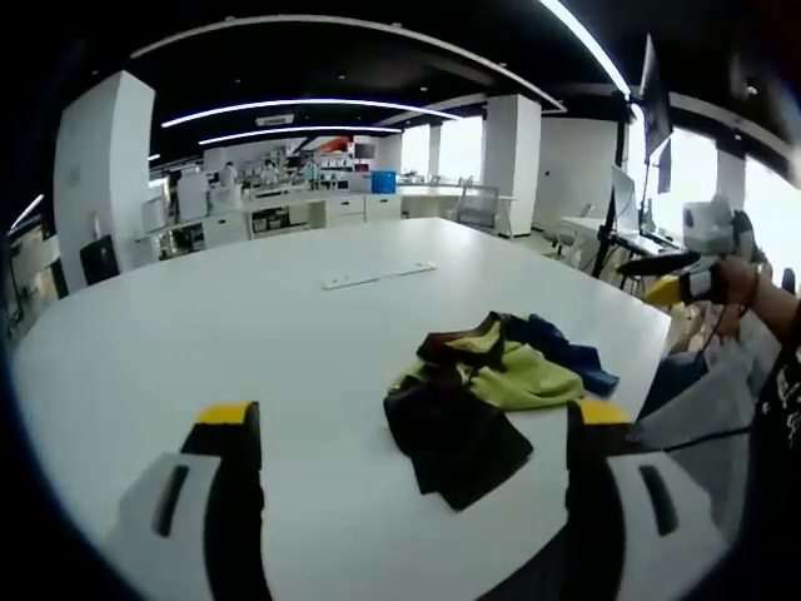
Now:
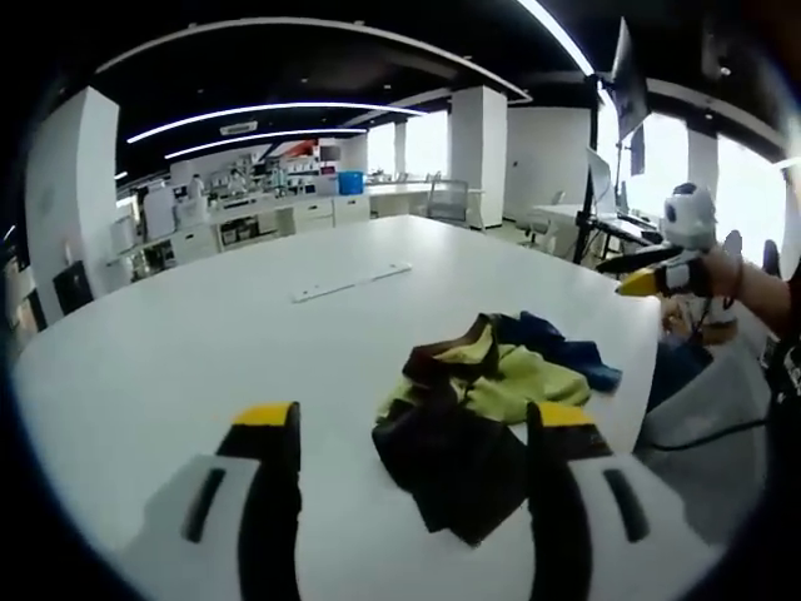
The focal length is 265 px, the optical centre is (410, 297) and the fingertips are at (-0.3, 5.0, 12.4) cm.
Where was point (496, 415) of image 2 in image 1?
[495, 400]
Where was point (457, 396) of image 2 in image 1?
[462, 379]
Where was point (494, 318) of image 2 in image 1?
[504, 317]
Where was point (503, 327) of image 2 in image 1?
[512, 326]
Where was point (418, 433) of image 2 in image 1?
[423, 405]
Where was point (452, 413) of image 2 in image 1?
[455, 393]
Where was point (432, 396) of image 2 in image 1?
[439, 377]
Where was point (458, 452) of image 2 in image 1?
[456, 427]
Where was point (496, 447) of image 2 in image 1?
[491, 428]
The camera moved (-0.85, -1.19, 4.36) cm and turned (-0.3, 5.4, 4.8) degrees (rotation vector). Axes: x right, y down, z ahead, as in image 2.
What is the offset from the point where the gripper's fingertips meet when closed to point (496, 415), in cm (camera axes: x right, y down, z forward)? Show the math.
In image 1: (495, 400)
Lens distortion: too large to triangulate
Depth ≈ 25.6 cm
Right of the camera ≈ 9.3 cm
Down from the camera ≈ 12.7 cm
Offset = (right, down, depth) - fingertips = (9.3, 12.7, 25.6) - (-0.3, 5.0, 12.4) = (9.6, 7.7, 13.2) cm
Between the fingers? no
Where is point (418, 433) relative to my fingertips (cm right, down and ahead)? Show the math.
In image 1: (423, 405)
Lens distortion: too large to triangulate
Depth ≈ 21.1 cm
Right of the camera ≈ 0.7 cm
Down from the camera ≈ 12.0 cm
Offset = (right, down, depth) - fingertips = (0.7, 12.0, 21.1) - (-0.3, 5.0, 12.4) = (1.0, 7.0, 8.7) cm
Between the fingers? no
